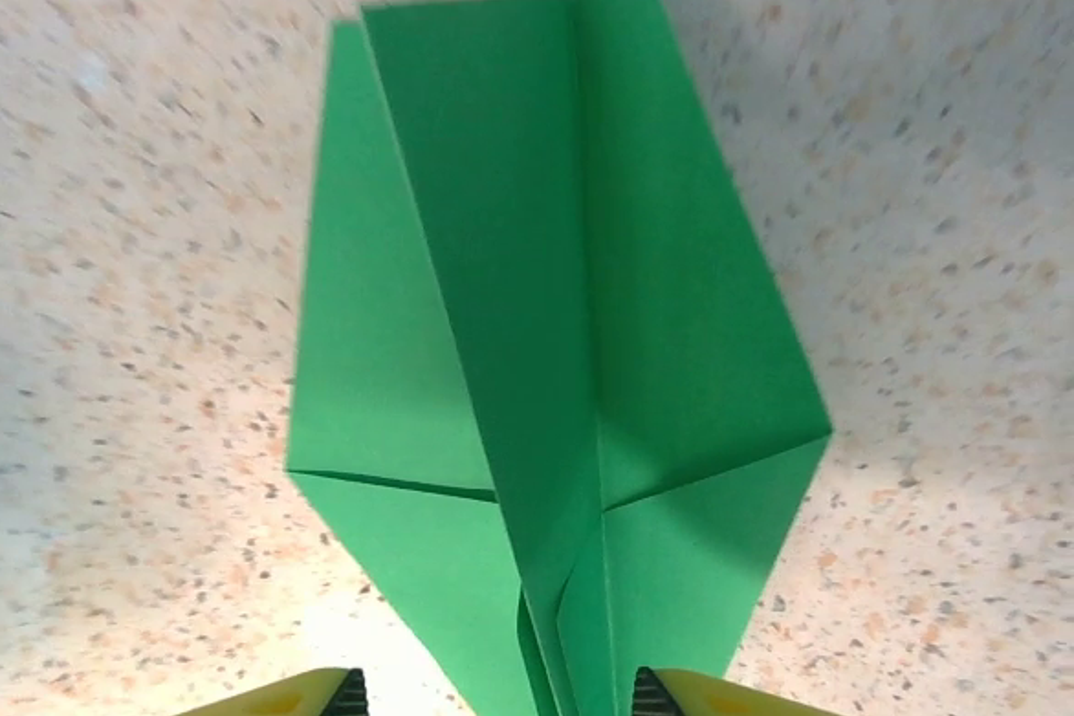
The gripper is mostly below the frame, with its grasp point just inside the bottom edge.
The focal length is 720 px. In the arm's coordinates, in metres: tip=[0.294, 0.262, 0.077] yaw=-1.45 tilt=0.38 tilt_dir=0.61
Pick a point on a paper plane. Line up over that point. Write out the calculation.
Paper plane: pixel (635, 358)
Going straight down, the gripper lands at: (537, 603)
Gap right in the image ≈ 0.016 m
Gap up in the image ≈ 0.043 m
Image right, in the arm's axes = (cos(yaw), sin(yaw)) = (cos(-1.45), sin(-1.45)) = (0.121, -0.993)
Image up, in the arm's axes = (-sin(yaw), cos(yaw)) = (0.993, 0.121)
Move = gap right × image right + gap up × image up = 0.016 × (0.121, -0.993) + 0.043 × (0.993, 0.121) = (0.045, -0.011) m
New position = tip + move = (0.294, 0.262) + (0.045, -0.011) = (0.339, 0.251) m
Distance to move = √(0.045² + (-0.011)²) = 0.046 m
Already lined up (within 0.02 m)? 0.046 ≥ 0.02, so no
